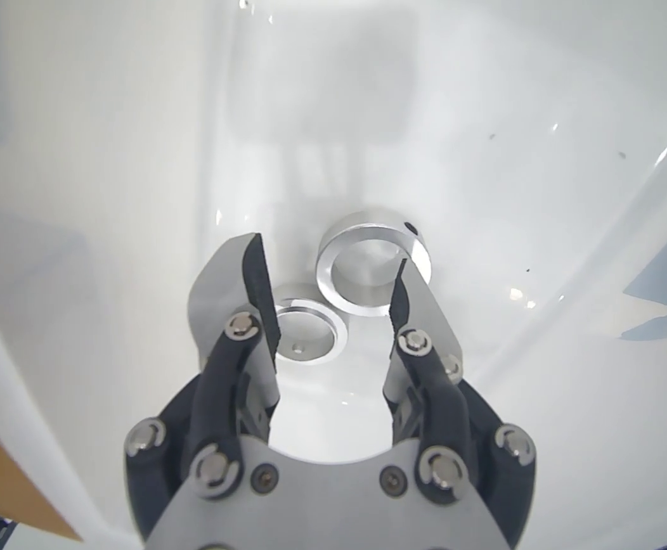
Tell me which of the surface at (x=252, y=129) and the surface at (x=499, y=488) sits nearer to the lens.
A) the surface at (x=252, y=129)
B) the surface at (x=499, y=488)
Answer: B
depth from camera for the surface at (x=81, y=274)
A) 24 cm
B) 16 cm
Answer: B
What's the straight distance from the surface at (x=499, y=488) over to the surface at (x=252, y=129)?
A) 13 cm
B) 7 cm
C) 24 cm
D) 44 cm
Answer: A
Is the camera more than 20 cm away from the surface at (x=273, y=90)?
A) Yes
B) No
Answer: B
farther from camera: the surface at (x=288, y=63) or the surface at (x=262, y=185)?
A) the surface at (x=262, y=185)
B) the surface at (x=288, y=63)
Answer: A
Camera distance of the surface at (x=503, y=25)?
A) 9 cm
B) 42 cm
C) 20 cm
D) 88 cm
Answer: A
